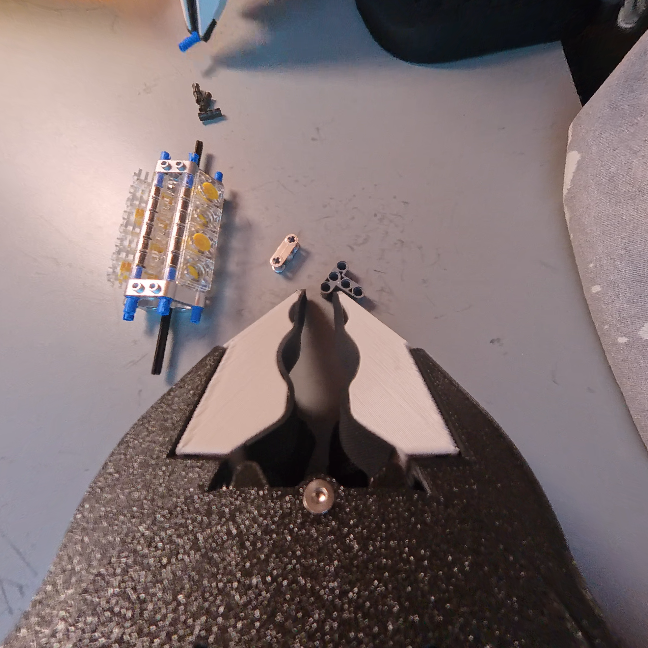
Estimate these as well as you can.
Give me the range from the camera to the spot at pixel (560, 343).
It's 5.9 in away.
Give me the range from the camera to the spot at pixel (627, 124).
It's 5.7 in away.
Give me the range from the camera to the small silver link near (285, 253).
It's 6.1 in away.
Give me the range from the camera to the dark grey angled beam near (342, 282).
It's 6.0 in away.
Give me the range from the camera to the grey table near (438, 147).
It's 7.3 in away.
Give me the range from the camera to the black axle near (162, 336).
It's 5.6 in away.
